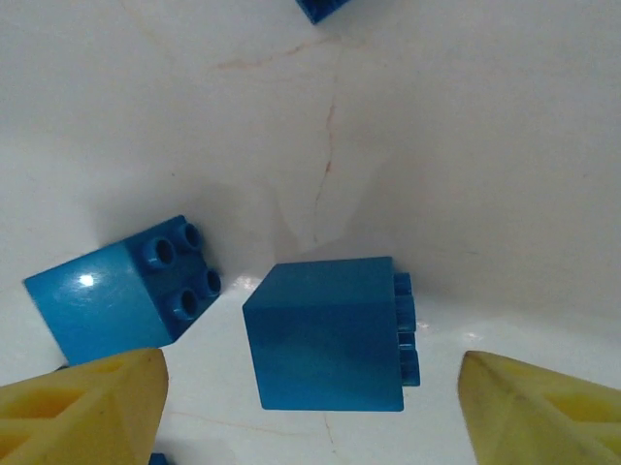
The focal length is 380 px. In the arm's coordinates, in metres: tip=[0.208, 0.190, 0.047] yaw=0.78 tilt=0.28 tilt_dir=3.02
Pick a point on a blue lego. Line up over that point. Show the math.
Blue lego: pixel (331, 325)
Spot straight below the gripper: (315, 363)
Gap right in the image: about 0.004 m
Gap up in the image: about 0.011 m
Image right, in the arm's axes = (cos(yaw), sin(yaw)) = (cos(0.78), sin(0.78)) = (0.711, 0.703)
Image up, in the arm's axes = (-sin(yaw), cos(yaw)) = (-0.703, 0.711)
Move = gap right * image right + gap up * image up = 0.004 * (0.711, 0.703) + 0.011 * (-0.703, 0.711) = (-0.005, 0.011) m
Target = tip + move = (0.208, 0.190) + (-0.005, 0.011) = (0.203, 0.201) m
Distance to move = sqrt((-0.005)^2 + 0.011^2) = 0.012 m
Already lined up (within 0.02 m)? 0.012 < 0.02, so yes
